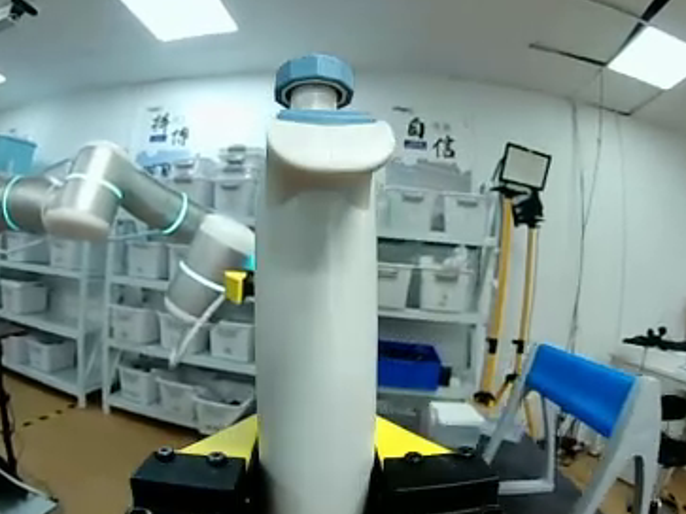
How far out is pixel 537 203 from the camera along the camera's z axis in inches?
81.12

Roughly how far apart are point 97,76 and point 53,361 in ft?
7.969

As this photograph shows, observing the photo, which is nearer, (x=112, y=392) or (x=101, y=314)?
(x=112, y=392)

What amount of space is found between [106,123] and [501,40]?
3.170m

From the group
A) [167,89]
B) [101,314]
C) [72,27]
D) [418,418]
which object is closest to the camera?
[418,418]

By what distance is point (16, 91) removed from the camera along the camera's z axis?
272.1cm

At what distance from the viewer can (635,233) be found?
2.519 metres

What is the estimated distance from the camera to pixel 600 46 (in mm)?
1856

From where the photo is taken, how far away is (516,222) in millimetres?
2307

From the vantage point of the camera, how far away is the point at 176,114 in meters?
2.862

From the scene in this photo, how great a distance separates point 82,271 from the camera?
2.233 meters

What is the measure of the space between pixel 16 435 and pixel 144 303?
1409 mm

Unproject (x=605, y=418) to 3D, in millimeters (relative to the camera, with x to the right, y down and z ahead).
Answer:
(279, 164, 327)

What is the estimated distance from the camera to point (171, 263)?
2.314m

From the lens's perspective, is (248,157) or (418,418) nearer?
(418,418)

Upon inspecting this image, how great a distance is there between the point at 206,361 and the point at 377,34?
229.0cm

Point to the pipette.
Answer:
(318, 378)

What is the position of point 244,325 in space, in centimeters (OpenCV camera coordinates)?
(-55.3, 38.8, 218.2)
